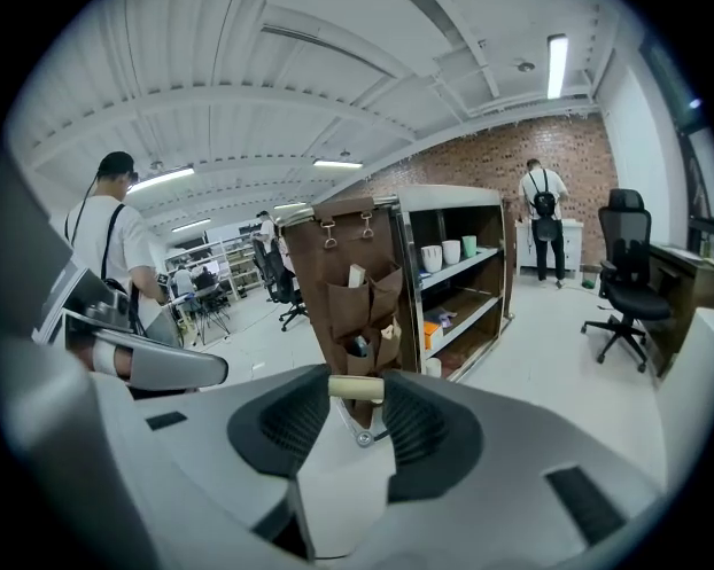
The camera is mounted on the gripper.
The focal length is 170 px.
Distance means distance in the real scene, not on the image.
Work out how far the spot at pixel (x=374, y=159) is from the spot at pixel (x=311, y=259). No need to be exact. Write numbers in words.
four hundred sixty-nine centimetres
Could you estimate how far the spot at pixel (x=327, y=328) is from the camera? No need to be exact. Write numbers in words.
forty-four centimetres
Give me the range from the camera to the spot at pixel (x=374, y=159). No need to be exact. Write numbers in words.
three hundred eighty-five centimetres
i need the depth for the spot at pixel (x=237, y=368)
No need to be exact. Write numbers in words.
one hundred fifty-three centimetres
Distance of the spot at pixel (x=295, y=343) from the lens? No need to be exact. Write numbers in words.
one hundred eighty-two centimetres
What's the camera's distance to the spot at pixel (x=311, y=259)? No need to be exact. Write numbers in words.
forty centimetres
